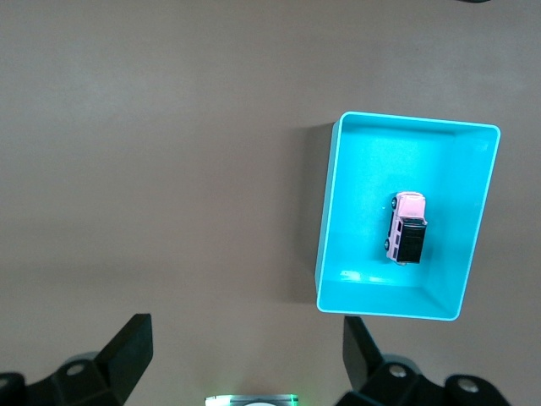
side shift to align with the turquoise bin near (327, 220): 0.098 m right
the pink jeep toy near (407, 228) lateral offset relative to the gripper: 0.239 m right
forward gap from the fingertips along the gripper's axis to the pink jeep toy near (407, 228): 0.379 m
jaw tips to the turquoise bin near (327, 220) forward along the approach axis: 0.336 m
